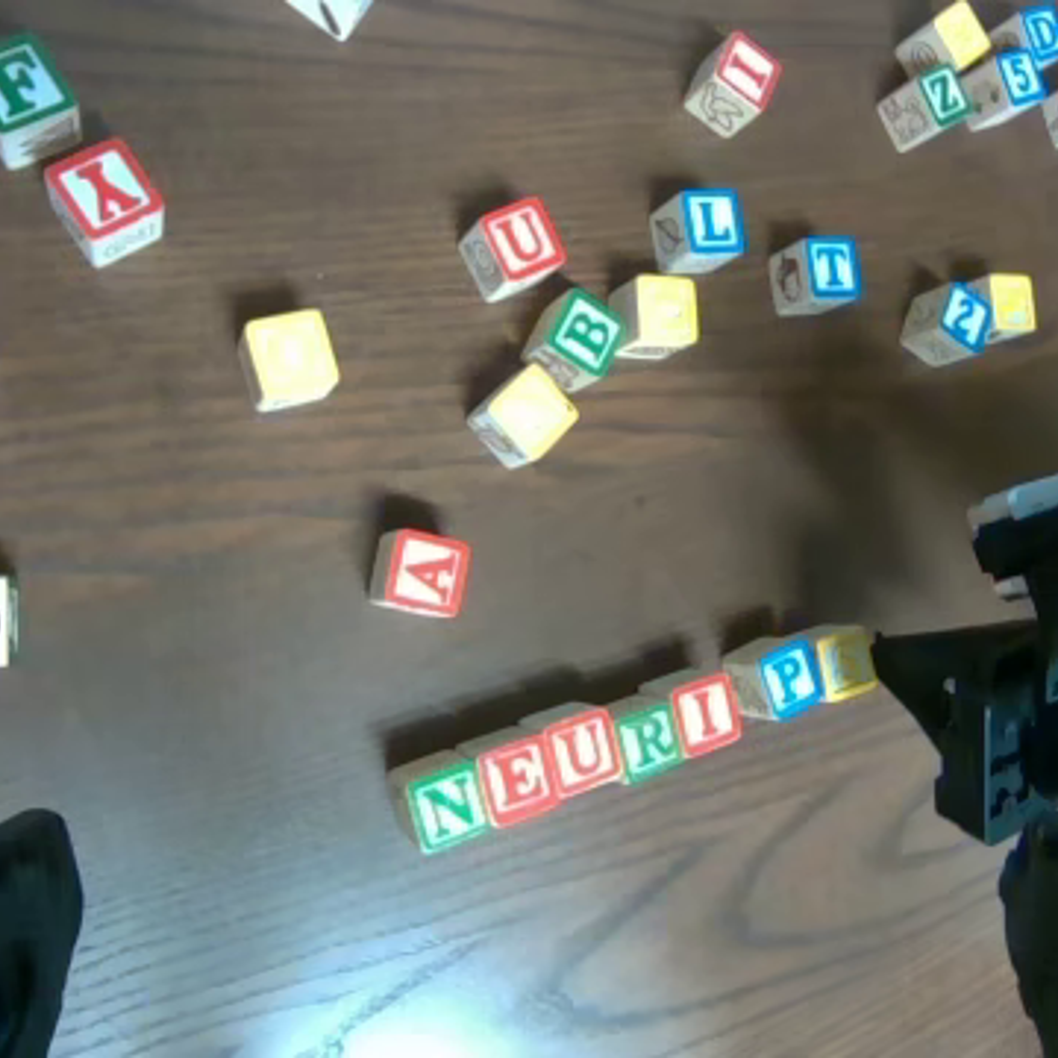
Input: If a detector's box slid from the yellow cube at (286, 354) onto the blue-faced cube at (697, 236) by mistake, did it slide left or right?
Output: right
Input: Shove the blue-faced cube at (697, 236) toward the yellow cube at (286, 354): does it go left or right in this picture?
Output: left
